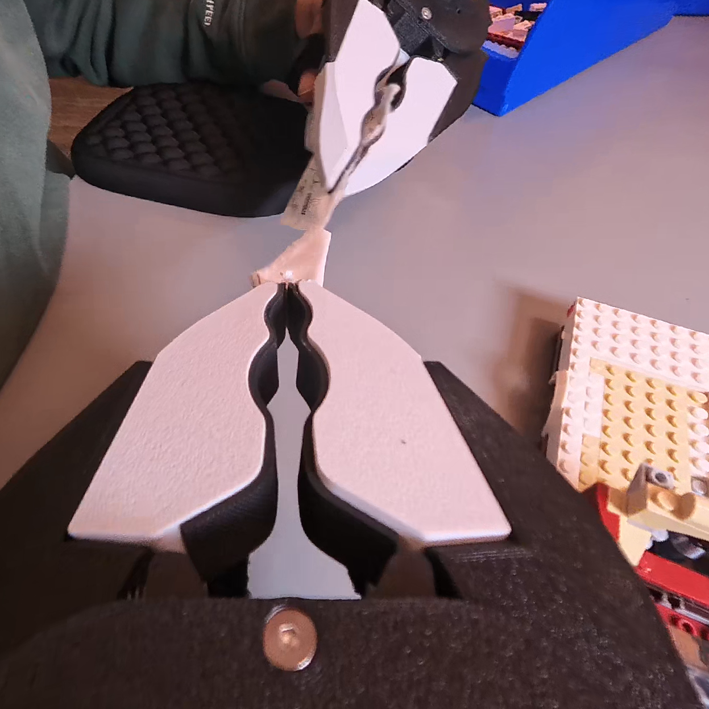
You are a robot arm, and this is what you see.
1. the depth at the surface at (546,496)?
7.6 centimetres
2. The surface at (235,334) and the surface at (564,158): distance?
33.4 centimetres
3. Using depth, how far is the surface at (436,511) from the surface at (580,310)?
19.8 centimetres
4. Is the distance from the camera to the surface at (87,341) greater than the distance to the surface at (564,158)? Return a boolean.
false
